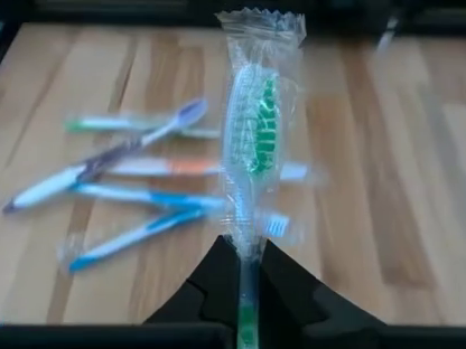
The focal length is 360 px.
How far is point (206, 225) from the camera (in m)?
0.283
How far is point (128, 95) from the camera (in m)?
0.358
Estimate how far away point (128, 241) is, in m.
0.268
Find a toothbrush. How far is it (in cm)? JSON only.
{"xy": [87, 169], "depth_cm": 29.3}
